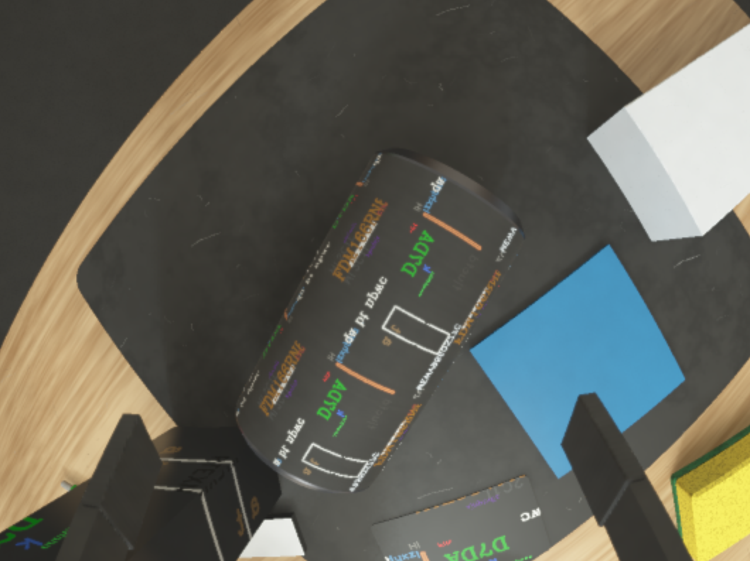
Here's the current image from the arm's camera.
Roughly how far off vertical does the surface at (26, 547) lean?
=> approx. 0 deg
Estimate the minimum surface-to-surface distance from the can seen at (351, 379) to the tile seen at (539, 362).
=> approx. 19 millimetres
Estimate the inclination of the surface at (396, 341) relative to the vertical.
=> approx. 72 deg
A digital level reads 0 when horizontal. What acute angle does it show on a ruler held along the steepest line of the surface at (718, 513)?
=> approx. 0 deg
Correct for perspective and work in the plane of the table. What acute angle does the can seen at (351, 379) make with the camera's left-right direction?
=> approx. 60 deg
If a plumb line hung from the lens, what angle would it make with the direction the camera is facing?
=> approx. 7 deg
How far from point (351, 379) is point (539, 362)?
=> approx. 100 millimetres
